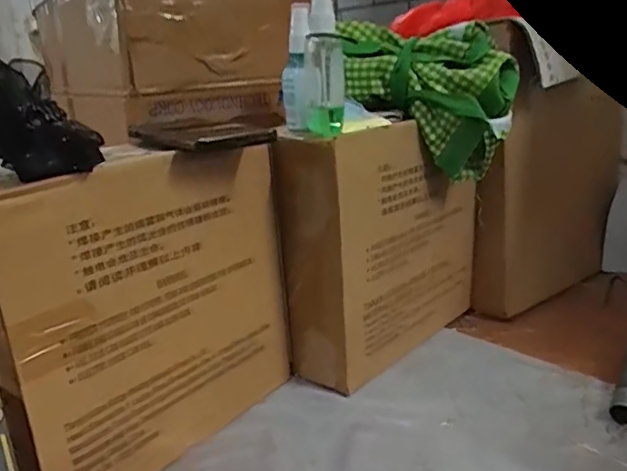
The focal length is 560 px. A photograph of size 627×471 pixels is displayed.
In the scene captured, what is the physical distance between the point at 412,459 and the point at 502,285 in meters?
0.34

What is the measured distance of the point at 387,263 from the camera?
0.61m

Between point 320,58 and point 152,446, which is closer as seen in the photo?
point 152,446

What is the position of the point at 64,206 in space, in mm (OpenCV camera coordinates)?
(-172, -20, 389)

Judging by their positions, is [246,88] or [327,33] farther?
[246,88]

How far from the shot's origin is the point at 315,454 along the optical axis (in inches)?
20.00

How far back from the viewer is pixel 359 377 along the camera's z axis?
0.61 m

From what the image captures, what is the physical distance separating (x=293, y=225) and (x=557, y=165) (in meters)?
0.42

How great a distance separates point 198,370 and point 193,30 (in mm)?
498

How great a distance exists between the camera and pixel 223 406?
21.76 inches

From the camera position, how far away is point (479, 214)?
74.0cm

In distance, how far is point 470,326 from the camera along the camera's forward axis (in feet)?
2.52

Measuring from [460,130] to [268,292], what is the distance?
27.0cm

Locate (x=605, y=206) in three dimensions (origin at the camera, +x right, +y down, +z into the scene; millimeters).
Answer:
(453, -44, 872)

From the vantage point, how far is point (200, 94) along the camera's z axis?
2.372 ft

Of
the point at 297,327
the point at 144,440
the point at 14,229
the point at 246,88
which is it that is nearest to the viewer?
the point at 14,229

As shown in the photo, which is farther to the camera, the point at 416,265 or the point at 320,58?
the point at 416,265

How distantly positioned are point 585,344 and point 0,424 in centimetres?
64.0

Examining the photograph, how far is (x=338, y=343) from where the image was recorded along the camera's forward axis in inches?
23.54

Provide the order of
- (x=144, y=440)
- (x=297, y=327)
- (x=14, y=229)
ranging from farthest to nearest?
(x=297, y=327) → (x=144, y=440) → (x=14, y=229)

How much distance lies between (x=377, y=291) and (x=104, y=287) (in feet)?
0.95

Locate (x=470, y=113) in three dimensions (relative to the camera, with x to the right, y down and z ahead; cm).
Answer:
(16.6, -13.0, 59.7)

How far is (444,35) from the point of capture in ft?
2.06
